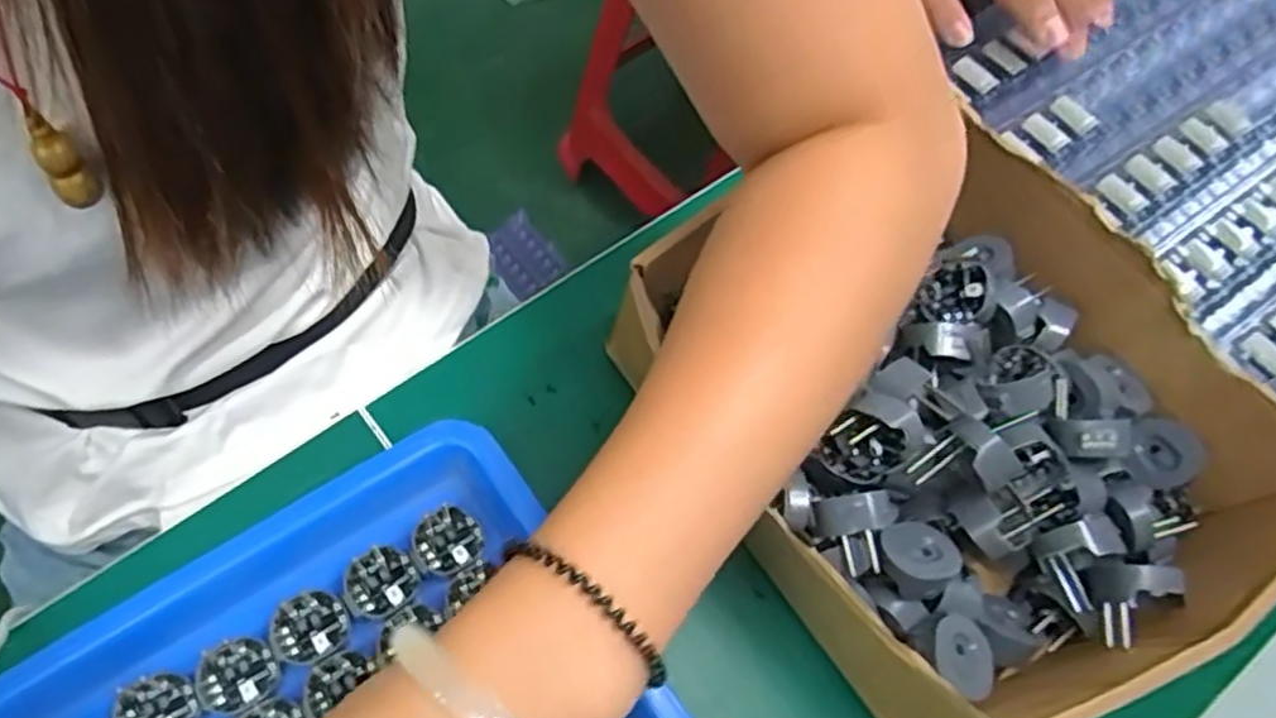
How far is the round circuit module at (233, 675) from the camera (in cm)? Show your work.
Edges: (195, 675), (280, 675)
Physical size ≈ 3.1 cm
Size in pixels = 280 - 195 = 85 px
Focal length ≈ 810 px
Distance = focal length × physical size / size in pixels = 810 × 3.1 / 85 = 29.5 cm
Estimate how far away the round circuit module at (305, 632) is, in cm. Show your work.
Edges: (269, 628), (350, 628)
Physical size ≈ 3.0 cm
Size in pixels = 350 - 269 = 81 px
Distance = focal length × physical size / size in pixels = 810 × 3.0 / 81 = 30.0 cm
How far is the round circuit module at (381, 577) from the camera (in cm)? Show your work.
Edges: (343, 582), (420, 582)
Physical size ≈ 2.9 cm
Size in pixels = 420 - 343 = 77 px
Distance = focal length × physical size / size in pixels = 810 × 2.9 / 77 = 30.5 cm
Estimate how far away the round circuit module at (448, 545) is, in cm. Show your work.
Edges: (410, 541), (485, 541)
Physical size ≈ 2.9 cm
Size in pixels = 485 - 410 = 75 px
Distance = focal length × physical size / size in pixels = 810 × 2.9 / 75 = 31.3 cm
